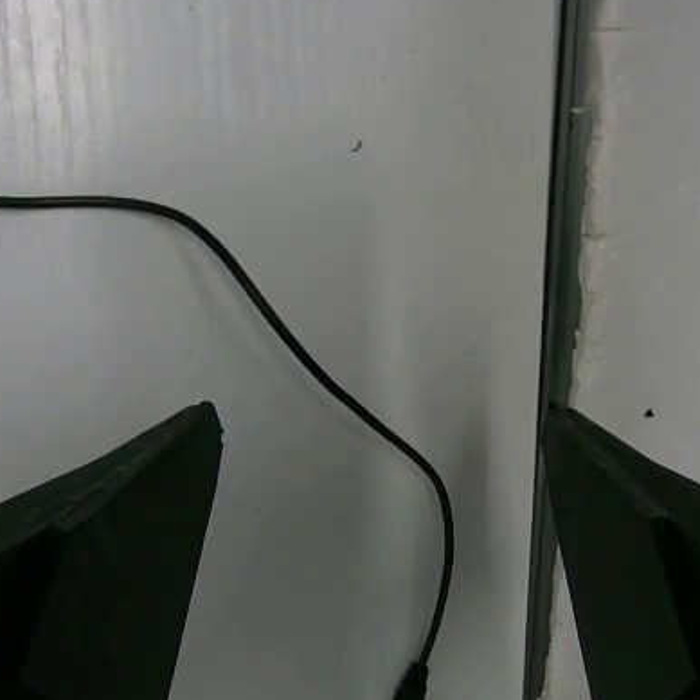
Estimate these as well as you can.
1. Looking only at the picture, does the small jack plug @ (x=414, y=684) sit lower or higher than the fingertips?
Lower.
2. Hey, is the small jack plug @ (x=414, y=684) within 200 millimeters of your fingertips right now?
Yes.
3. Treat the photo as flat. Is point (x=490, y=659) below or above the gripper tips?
Below.
